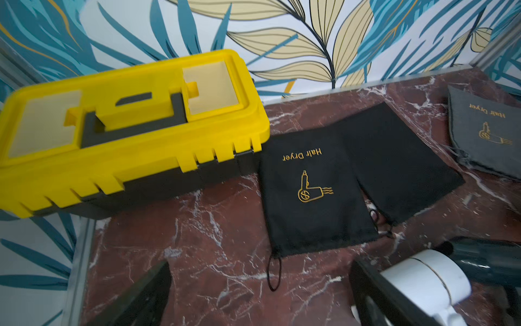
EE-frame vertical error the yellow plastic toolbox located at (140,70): up: 3.1 in
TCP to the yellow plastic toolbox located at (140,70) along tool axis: 9.8 in
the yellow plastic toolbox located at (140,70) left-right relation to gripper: left
